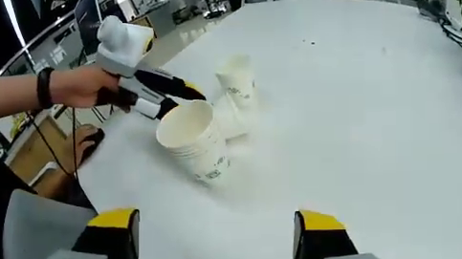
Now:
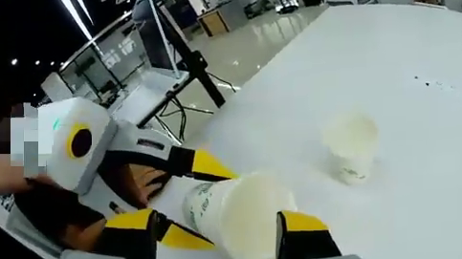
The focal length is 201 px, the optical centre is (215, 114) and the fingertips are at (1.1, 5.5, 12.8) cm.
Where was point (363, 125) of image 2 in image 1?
[239, 58]
